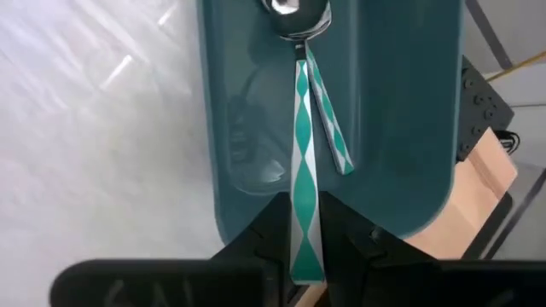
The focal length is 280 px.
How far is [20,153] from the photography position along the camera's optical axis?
0.504 feet

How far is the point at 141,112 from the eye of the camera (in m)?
0.17

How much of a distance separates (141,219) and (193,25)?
12.9cm

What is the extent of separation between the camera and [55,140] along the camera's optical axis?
0.518 feet

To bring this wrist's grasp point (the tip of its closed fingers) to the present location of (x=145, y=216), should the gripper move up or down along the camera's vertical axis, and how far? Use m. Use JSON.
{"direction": "down", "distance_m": 0.022}

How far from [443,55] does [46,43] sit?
219 millimetres

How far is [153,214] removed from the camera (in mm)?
181

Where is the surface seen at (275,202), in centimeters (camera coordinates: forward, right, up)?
(9.4, 0.0, -1.6)

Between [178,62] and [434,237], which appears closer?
[178,62]

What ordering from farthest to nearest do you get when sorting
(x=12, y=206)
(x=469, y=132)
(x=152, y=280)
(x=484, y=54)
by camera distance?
(x=484, y=54) → (x=469, y=132) → (x=12, y=206) → (x=152, y=280)

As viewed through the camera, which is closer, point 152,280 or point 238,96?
point 152,280

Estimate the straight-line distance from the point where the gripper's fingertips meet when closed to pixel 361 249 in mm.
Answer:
48

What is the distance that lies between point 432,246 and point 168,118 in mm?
263

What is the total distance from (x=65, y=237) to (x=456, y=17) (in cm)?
25.4

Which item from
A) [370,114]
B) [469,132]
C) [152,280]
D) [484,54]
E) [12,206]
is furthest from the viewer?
[484,54]

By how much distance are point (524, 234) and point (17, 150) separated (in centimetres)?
229.2

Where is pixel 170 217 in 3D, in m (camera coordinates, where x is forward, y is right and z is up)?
(0.185, -0.070, -0.043)

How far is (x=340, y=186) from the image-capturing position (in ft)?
0.68

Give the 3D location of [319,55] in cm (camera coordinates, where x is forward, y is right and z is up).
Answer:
(19.6, 3.2, 7.1)

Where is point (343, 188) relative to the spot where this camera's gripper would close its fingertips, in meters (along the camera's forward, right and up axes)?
(0.094, 0.040, -0.007)

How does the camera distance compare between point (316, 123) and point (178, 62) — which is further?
point (316, 123)

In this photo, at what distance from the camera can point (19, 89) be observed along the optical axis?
0.15 meters

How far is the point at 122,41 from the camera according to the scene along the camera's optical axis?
162mm

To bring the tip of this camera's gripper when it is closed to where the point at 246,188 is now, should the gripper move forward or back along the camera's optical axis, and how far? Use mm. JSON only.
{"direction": "forward", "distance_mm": 87}

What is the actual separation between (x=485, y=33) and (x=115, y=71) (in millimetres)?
1711

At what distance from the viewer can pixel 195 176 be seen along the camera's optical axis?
186 millimetres

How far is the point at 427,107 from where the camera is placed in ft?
0.54
